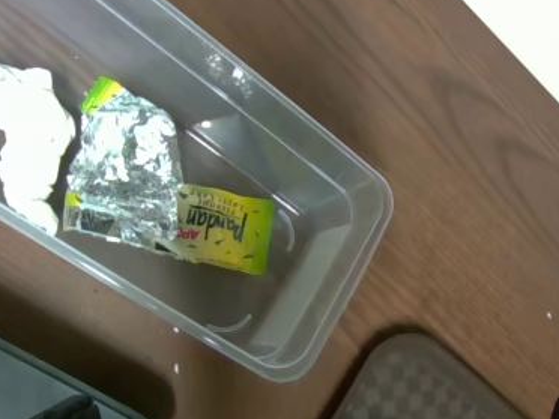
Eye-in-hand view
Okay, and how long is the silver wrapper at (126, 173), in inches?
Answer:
3.4 in
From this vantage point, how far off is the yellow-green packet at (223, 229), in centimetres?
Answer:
33.1 cm
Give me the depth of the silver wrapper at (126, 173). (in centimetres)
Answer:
29.8 cm
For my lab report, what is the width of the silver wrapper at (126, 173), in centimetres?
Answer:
6.2 cm
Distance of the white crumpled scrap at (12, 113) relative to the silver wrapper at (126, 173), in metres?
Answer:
0.068 m
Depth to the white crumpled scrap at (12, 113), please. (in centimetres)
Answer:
27.5 cm
